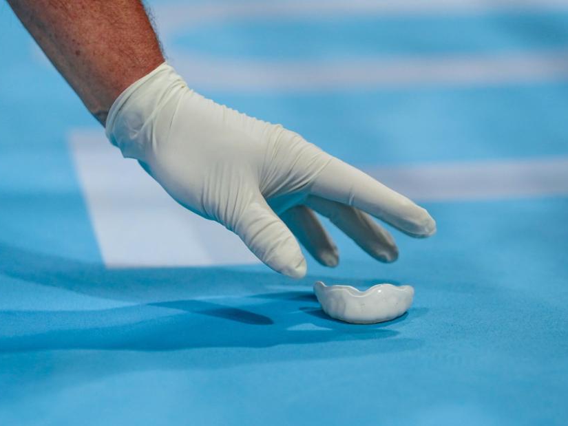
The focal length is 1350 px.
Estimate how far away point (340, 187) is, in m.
0.861
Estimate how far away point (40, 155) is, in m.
1.257
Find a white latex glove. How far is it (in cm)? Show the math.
Position in the image: (255, 177)
Opposite edges: (112, 107), (425, 236)
Apparent span = √((425 − 112)² + (236 − 107)²) = 339 px
Physical span ≈ 21.6 cm
Depth = focal length × physical span ÷ apparent span = 1350 × 21.6 ÷ 339 = 86.0 cm
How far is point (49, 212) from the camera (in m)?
1.122
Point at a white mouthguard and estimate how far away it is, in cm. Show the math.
Position in the image: (364, 302)
Opposite edges: (318, 301), (412, 303)
Apparent span = √((412 − 318)² + (303 − 301)²) = 94 px
Physical span ≈ 6.0 cm
Depth = focal length × physical span ÷ apparent span = 1350 × 6.0 ÷ 94 = 86.2 cm
